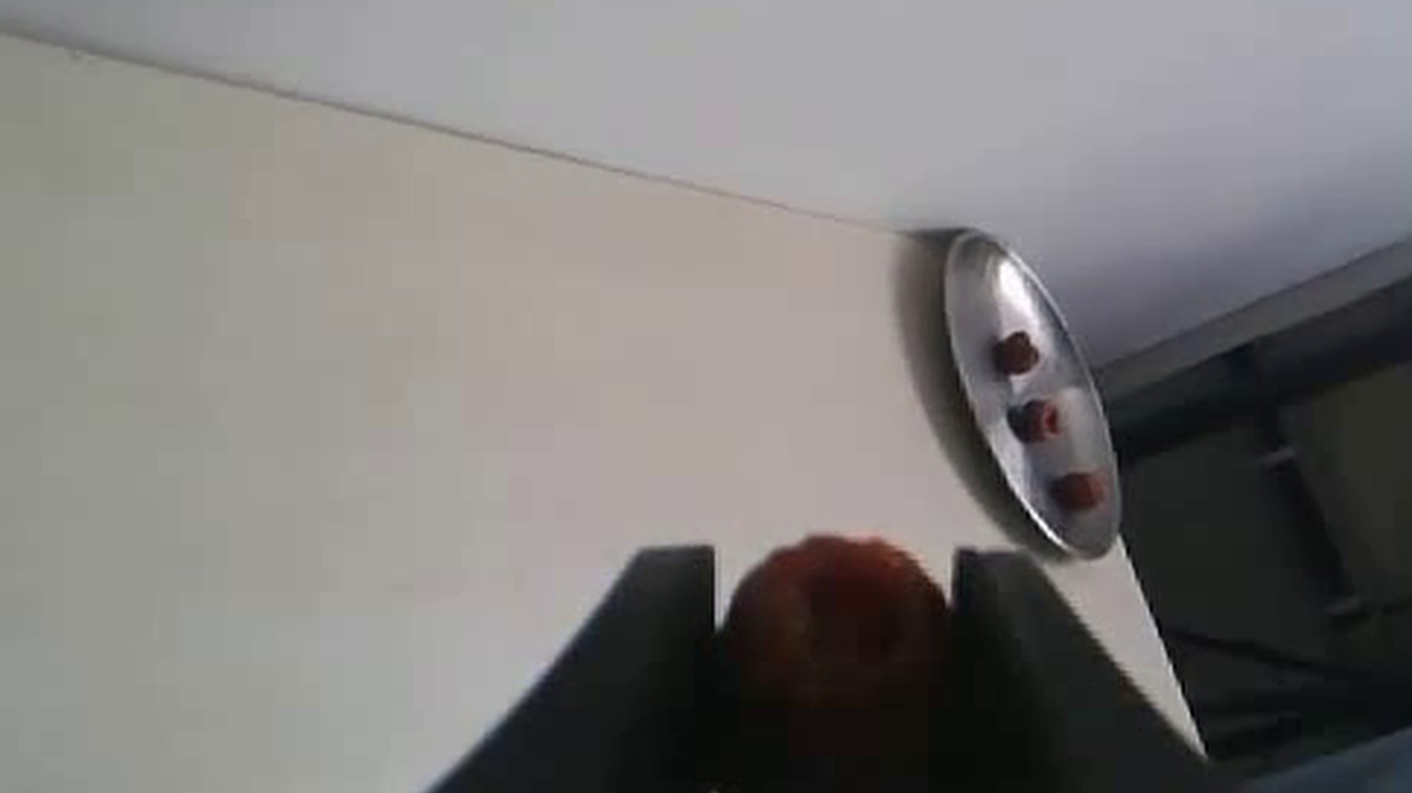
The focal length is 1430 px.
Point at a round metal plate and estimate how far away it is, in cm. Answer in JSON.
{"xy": [993, 293], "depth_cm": 86.4}
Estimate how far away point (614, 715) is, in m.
0.087
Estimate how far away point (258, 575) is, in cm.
37.0
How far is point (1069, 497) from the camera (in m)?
0.829
